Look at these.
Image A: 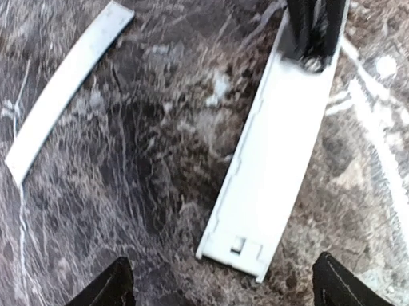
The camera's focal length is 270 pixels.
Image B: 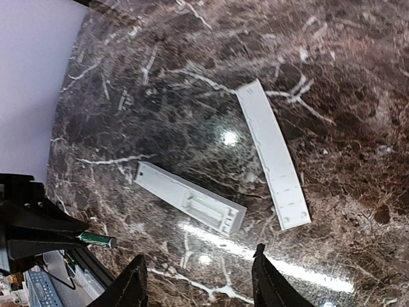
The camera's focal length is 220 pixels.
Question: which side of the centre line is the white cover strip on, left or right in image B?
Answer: right

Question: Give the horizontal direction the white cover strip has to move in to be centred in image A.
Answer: right

